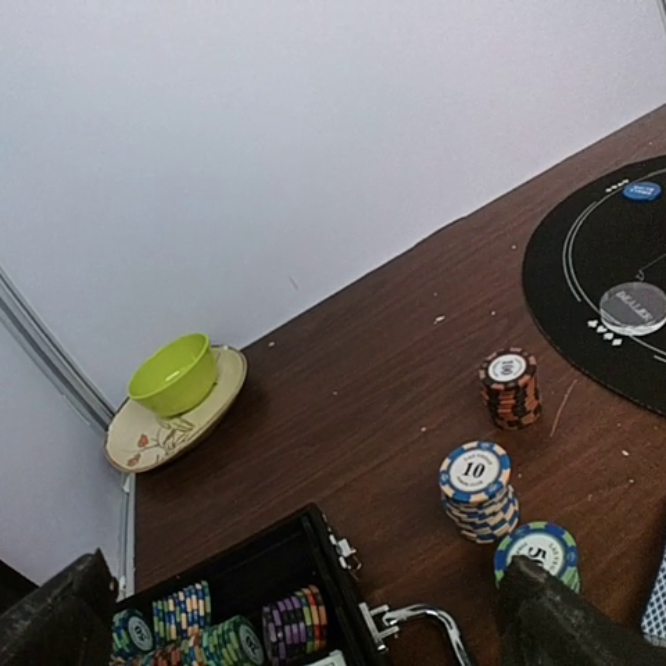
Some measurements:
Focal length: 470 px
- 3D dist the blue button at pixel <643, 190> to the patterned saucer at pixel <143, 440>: 66.1 cm
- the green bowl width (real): 9.6 cm
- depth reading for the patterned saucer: 51.2 cm
